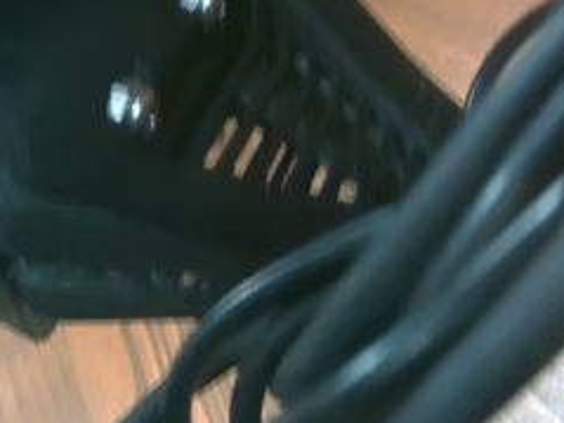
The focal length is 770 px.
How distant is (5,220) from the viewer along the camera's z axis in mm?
96

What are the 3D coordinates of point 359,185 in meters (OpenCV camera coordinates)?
(0.010, -0.004, 0.110)

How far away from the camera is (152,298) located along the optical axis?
0.116 meters

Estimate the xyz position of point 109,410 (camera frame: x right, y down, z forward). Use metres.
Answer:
(-0.101, 0.116, 0.436)

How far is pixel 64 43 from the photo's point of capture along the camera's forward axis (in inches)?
3.81

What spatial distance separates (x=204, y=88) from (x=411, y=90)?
30 millimetres

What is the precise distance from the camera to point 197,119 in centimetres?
10.6

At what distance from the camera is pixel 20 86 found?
0.091m

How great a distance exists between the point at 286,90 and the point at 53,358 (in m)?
0.434

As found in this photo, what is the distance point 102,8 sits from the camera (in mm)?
101

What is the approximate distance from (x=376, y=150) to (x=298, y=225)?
19 mm

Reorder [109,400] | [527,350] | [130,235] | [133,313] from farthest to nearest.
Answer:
[109,400] > [133,313] > [130,235] > [527,350]

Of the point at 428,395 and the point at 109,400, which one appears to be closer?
the point at 428,395

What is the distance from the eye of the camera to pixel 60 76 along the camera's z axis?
0.094 m

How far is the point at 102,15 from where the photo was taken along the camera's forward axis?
10.1 cm

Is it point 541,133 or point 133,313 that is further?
point 133,313

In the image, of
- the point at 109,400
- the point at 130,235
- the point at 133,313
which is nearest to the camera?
the point at 130,235

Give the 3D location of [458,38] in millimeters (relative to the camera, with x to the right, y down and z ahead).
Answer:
(104, -103, 483)

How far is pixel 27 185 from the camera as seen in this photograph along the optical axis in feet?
0.297

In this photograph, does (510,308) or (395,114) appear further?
(395,114)

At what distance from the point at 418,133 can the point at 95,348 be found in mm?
407

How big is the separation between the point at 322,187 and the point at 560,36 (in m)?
0.064
